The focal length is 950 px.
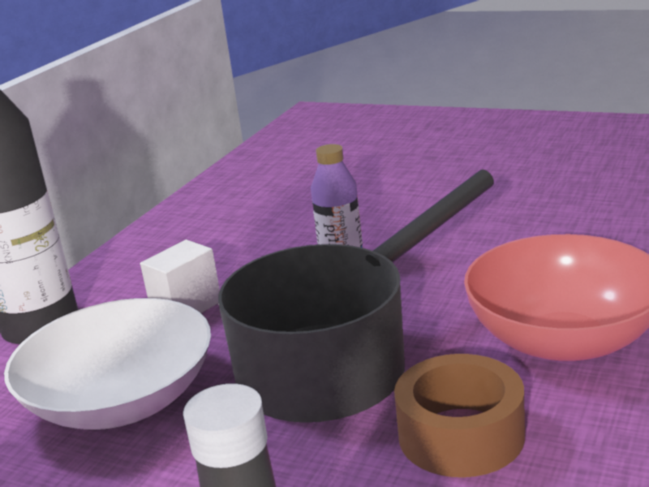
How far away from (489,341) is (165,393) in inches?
12.66

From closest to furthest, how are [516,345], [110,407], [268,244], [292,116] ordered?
[110,407] < [516,345] < [268,244] < [292,116]

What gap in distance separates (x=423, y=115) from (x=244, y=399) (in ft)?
4.077

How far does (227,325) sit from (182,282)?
18.1 cm

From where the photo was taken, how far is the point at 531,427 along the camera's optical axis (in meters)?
0.807

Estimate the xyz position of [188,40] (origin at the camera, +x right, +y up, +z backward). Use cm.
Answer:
(-23.3, 34.8, -162.1)

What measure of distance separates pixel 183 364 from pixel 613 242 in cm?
44.7

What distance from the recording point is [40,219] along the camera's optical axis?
0.990 m

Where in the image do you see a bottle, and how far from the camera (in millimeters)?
(335, 200), 1051 millimeters

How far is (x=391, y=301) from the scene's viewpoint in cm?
83.9

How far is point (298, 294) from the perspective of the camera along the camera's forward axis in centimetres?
97.3

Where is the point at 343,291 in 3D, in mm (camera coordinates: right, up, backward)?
(20, -49, -968)

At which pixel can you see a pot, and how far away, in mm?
(324, 299), 977 mm

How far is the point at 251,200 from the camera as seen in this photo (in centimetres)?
132.0

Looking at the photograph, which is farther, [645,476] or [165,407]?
[165,407]

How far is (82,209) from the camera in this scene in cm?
141.4

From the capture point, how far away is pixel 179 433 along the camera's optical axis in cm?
85.5

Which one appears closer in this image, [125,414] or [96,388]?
[125,414]

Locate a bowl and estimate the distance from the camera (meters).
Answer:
[561,295], 0.975 meters

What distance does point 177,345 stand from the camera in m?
0.952
